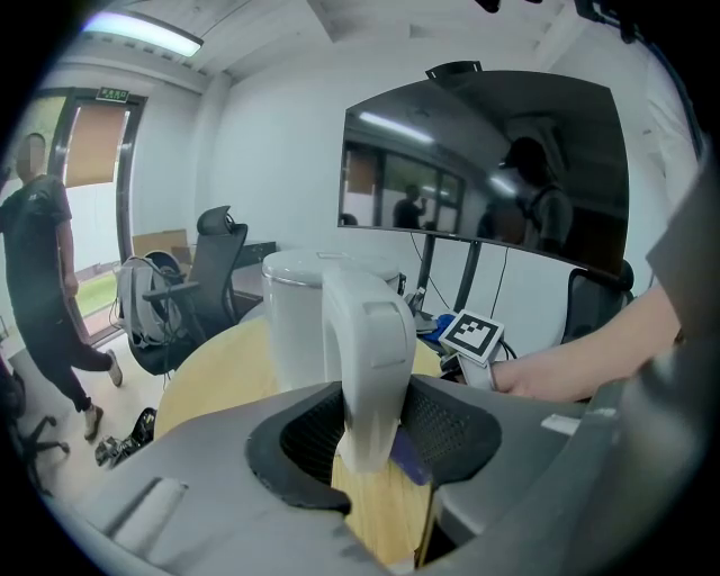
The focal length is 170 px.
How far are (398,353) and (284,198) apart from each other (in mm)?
1427

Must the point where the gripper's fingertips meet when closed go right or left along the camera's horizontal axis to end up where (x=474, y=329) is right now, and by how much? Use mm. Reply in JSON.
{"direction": "right", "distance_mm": 132}

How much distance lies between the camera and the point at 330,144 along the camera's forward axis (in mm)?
939

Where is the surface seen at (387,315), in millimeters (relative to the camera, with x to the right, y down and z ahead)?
(12, 13, 86)

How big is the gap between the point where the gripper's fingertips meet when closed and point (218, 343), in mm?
432

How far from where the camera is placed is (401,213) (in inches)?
26.33

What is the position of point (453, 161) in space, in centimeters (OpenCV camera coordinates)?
(32.2, -45.9, 48.0)

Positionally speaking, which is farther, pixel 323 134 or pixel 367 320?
pixel 323 134

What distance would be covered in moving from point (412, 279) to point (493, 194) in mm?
721

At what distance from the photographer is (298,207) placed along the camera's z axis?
1.133m

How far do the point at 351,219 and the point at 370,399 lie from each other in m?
0.861

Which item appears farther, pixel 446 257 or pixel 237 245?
pixel 446 257

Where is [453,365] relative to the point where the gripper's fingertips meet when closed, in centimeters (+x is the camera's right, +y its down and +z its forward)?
(10.1, 3.8, 7.2)

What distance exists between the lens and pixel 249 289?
4.640 feet

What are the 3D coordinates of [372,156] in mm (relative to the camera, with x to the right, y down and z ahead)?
(41, -610, 663)

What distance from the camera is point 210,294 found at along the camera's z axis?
2.388ft

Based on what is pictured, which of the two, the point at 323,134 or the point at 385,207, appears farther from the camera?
the point at 323,134

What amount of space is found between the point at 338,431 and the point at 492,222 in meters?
0.663

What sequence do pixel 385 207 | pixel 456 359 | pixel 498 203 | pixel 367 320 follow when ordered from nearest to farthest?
1. pixel 367 320
2. pixel 456 359
3. pixel 498 203
4. pixel 385 207

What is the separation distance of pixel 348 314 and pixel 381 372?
36 mm

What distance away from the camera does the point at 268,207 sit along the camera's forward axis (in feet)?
3.890

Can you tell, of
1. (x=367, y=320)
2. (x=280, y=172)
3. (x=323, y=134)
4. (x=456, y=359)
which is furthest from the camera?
(x=280, y=172)

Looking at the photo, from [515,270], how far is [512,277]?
4.9cm

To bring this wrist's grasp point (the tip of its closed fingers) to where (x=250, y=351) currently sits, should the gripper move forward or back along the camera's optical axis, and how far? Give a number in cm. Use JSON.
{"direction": "forward", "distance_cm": 22.1}

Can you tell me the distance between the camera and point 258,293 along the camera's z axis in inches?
55.09

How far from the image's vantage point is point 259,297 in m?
1.343

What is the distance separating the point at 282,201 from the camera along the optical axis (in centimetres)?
114.5
